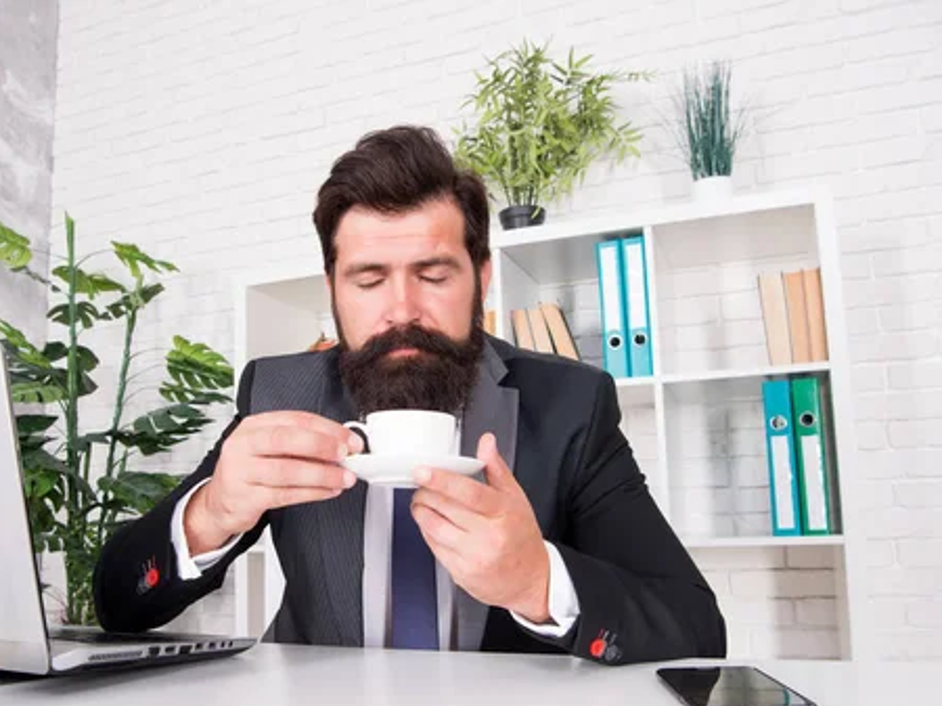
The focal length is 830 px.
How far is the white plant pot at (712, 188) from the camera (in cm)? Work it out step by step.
Opposite edges: (692, 190), (733, 188)
True size: about 11.0 cm
Size in pixels = sqrt((733 - 692)^2 + (190 - 188)^2) = 41 px
Distance = focal length * true size / size in pixels = 830 * 11.0 / 41 = 222.7 cm
